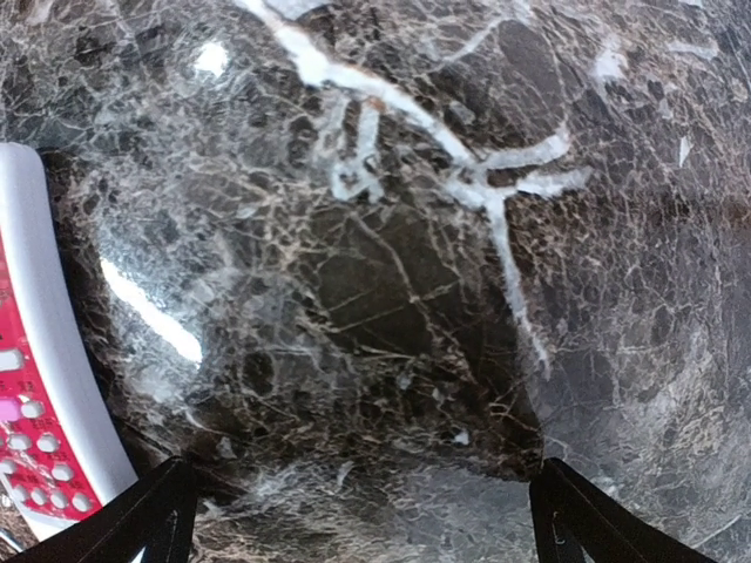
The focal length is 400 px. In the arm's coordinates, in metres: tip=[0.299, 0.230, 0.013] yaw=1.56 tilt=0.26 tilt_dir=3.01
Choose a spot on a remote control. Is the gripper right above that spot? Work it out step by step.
Remote control: pixel (66, 466)
Going straight down, the gripper lands at: (365, 481)
Offset right in the picture ~ -0.078 m
Offset up in the picture ~ 0.008 m
Picture right, in the arm's axes = (cos(yaw), sin(yaw)) = (cos(1.56), sin(1.56)) = (0.011, 1.000)
Picture up, in the arm's axes = (-sin(yaw), cos(yaw)) = (-1.000, 0.011)
Move = offset right * picture right + offset up * picture up = -0.078 * (0.011, 1.000) + 0.008 * (-1.000, 0.011) = (-0.009, -0.078) m
New position = tip + move = (0.299, 0.230) + (-0.009, -0.078) = (0.290, 0.152) m
Distance to move = sqrt((-0.009)**2 + (-0.078)**2) = 0.079 m
Lined up (within 0.02 m)? 0.079 >= 0.02, so no
